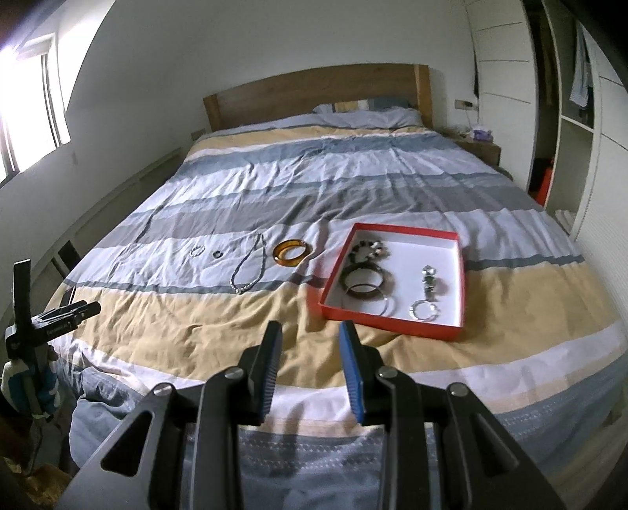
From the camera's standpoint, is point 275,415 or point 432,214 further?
point 432,214

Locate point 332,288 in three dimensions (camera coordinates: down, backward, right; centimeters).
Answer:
(3.9, -37.7, 3.4)

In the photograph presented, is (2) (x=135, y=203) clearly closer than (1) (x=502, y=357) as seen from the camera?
No

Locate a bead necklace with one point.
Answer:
[246, 270]

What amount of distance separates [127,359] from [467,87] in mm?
2506

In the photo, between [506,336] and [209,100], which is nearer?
[506,336]

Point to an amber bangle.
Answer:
(292, 253)

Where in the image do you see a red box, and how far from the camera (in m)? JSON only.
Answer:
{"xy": [392, 323], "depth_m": 0.298}

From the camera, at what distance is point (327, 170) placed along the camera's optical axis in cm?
81.2

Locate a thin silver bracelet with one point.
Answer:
(198, 250)

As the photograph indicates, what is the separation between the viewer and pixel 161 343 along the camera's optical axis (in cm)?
33.6

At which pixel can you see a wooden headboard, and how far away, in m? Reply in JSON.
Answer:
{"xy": [314, 94], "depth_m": 1.515}

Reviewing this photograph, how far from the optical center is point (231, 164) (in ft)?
3.677

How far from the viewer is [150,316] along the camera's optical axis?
0.398 metres

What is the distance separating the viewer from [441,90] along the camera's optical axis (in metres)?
1.356

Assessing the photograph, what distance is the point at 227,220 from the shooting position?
630mm

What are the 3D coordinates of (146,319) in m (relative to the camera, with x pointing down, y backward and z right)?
(0.111, -0.392, -0.327)

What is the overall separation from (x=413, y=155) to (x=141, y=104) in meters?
2.118

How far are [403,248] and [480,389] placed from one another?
11.35 inches

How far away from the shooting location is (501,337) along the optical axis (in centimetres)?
25.1

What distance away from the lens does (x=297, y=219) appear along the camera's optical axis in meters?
0.571

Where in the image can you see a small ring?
[216, 254]

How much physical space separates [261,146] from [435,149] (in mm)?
970
